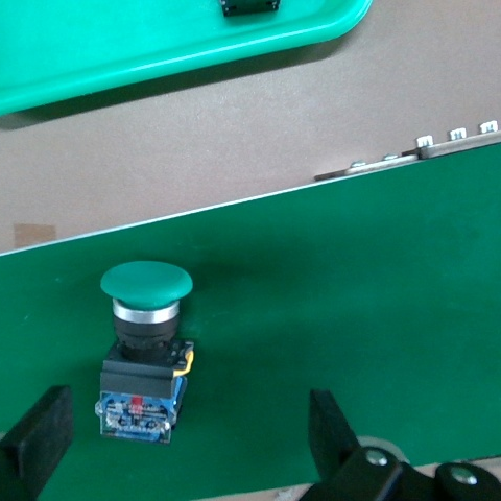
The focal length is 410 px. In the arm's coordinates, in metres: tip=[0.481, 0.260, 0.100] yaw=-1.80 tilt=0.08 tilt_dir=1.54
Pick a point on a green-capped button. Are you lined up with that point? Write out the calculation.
Green-capped button: pixel (144, 346)
Where the gripper would land: (204, 363)
Offset right in the image ≈ -0.022 m
Offset up in the image ≈ 0.019 m
Image right, in the arm's axes = (cos(yaw), sin(yaw)) = (cos(-1.80), sin(-1.80)) = (-0.227, -0.974)
Image up, in the arm's axes = (-sin(yaw), cos(yaw)) = (0.974, -0.227)
Move = offset right * image right + offset up * image up = -0.022 * (-0.227, -0.974) + 0.019 * (0.974, -0.227) = (0.024, 0.017) m
Target = tip + move = (0.481, 0.260) + (0.024, 0.017) = (0.505, 0.277) m
Distance to move = sqrt(0.024^2 + 0.017^2) = 0.029 m
Lined up (within 0.02 m)? 0.029 >= 0.02, so no
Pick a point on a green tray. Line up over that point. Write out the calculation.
Green tray: pixel (93, 64)
Where the gripper would land: (204, 363)
Offset right in the image ≈ -0.072 m
Offset up in the image ≈ 0.163 m
Image right, in the arm's axes = (cos(yaw), sin(yaw)) = (cos(-1.80), sin(-1.80)) = (-0.227, -0.974)
Image up, in the arm's axes = (-sin(yaw), cos(yaw)) = (0.974, -0.227)
Move = offset right * image right + offset up * image up = -0.072 * (-0.227, -0.974) + 0.163 * (0.974, -0.227) = (0.175, 0.033) m
Target = tip + move = (0.481, 0.260) + (0.175, 0.033) = (0.656, 0.293) m
Distance to move = sqrt(0.175^2 + 0.033^2) = 0.178 m
Lined up before moving (within 0.02 m)? 0.178 >= 0.02, so no
